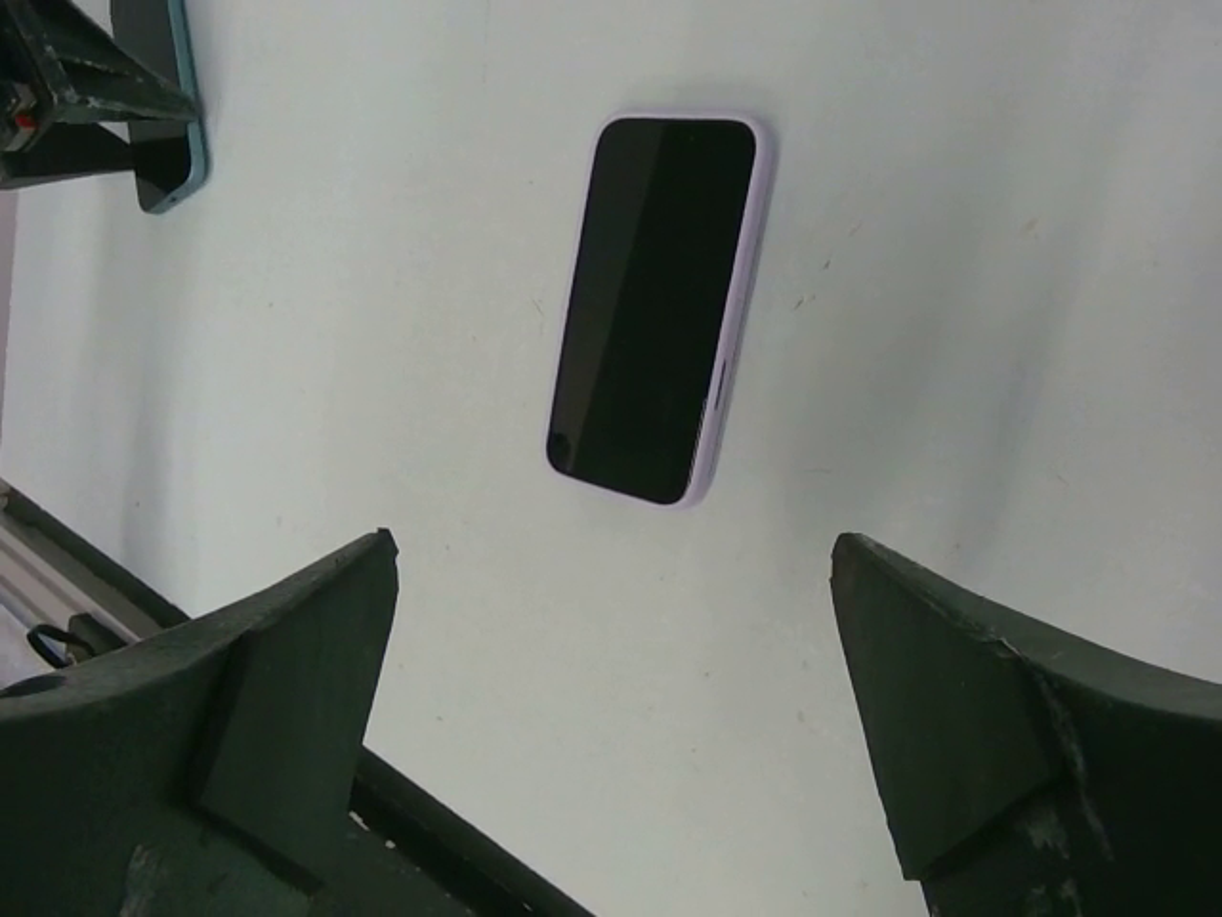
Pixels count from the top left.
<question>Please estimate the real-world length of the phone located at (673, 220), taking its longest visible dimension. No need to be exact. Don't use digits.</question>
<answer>fifteen centimetres</answer>
